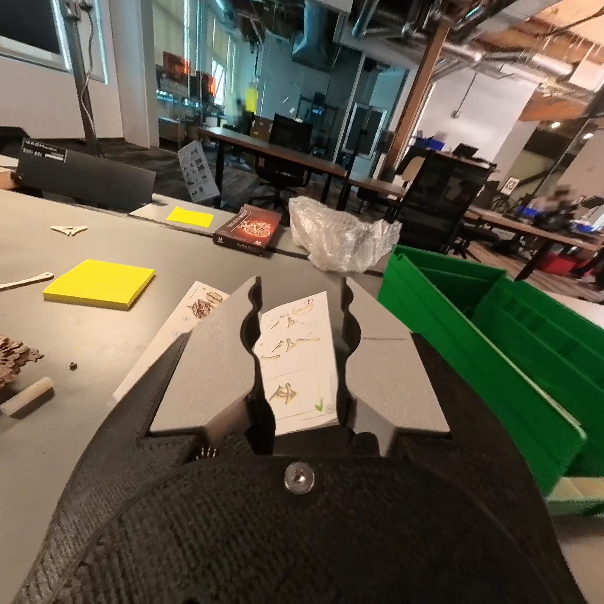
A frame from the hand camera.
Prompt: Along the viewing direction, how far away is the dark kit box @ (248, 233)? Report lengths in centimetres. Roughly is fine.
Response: 49 cm

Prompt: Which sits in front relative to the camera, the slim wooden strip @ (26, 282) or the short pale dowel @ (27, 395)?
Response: The short pale dowel

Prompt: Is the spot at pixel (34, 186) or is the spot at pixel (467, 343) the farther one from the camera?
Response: The spot at pixel (34, 186)

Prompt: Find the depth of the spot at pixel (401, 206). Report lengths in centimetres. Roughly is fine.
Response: 191 cm

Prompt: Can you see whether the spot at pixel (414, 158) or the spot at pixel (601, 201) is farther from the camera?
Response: The spot at pixel (601, 201)

